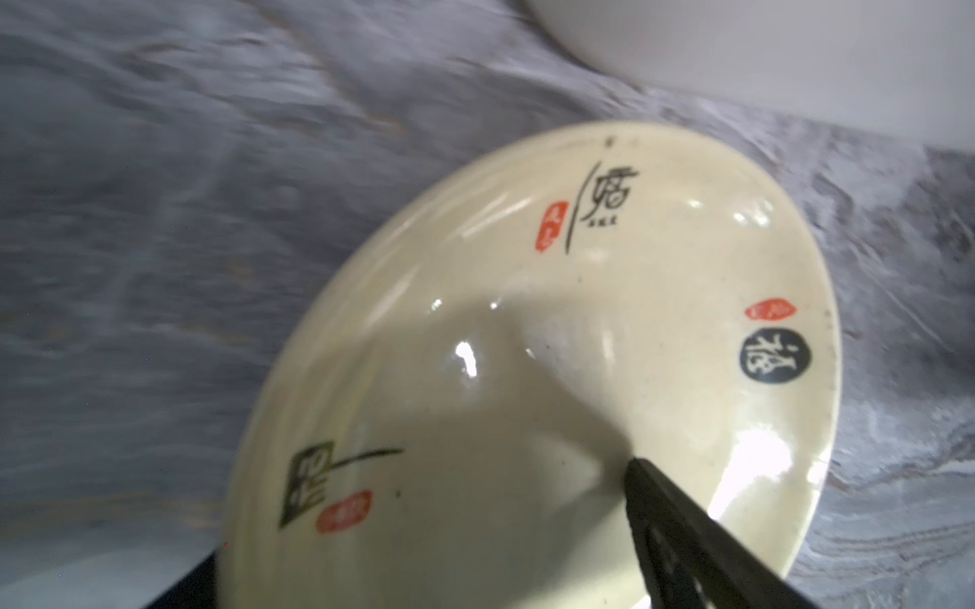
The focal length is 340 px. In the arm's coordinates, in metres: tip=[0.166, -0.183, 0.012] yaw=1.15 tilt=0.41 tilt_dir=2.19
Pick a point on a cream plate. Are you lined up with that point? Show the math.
Cream plate: pixel (587, 311)
Spot straight below the gripper: (470, 463)
Error right in the picture: about 0.027 m
Error up in the picture: about 0.045 m
Picture right, in the arm's axes = (cos(yaw), sin(yaw)) = (cos(1.15), sin(1.15)) = (0.408, 0.913)
Picture up, in the arm's axes = (-sin(yaw), cos(yaw)) = (-0.913, 0.408)
Move = error right * picture right + error up * picture up = 0.027 * (0.408, 0.913) + 0.045 * (-0.913, 0.408) = (-0.030, 0.043) m
Target = tip + move = (0.166, -0.183) + (-0.030, 0.043) = (0.136, -0.140) m
Length of the move = sqrt((-0.030)^2 + 0.043^2) = 0.052 m
Lined up (within 0.02 m)? 0.052 >= 0.02, so no
